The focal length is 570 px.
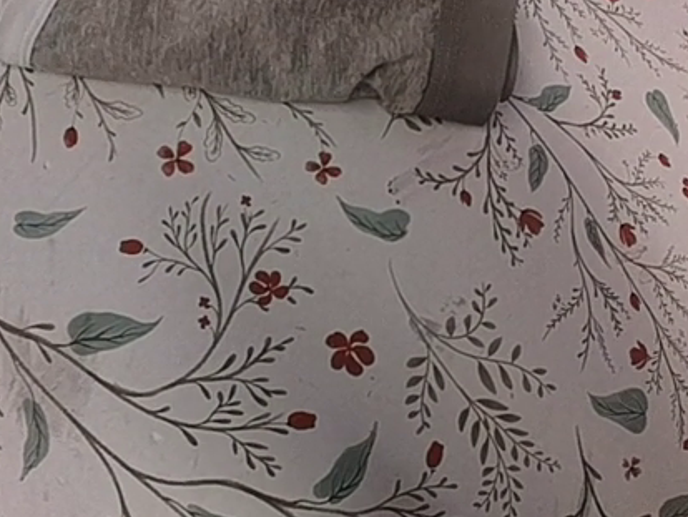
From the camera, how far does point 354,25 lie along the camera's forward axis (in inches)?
7.53

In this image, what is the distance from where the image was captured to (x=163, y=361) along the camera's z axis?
0.18 m

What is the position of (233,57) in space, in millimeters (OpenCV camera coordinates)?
(-41, -72, 193)

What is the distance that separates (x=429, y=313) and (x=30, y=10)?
0.19 meters

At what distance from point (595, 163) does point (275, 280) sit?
0.16 meters

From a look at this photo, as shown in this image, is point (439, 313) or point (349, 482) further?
point (439, 313)

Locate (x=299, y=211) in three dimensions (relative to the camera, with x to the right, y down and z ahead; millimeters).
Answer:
(-16, -17, 204)

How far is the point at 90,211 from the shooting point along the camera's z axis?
0.611 feet

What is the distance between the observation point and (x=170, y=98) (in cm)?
20.3

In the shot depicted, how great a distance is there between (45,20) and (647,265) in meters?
0.27

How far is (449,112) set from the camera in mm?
219

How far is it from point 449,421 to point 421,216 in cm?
7.7

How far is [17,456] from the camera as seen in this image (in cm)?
16.0

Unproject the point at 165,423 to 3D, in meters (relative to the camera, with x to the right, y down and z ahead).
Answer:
(-0.059, 0.053, 0.175)

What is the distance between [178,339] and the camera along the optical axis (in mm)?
183

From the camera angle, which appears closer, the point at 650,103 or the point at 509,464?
the point at 509,464

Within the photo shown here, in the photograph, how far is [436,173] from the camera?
220 mm

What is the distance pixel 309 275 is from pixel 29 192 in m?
0.11

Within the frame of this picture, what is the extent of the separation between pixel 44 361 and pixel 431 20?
0.603 feet

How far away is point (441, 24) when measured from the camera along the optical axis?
0.661ft
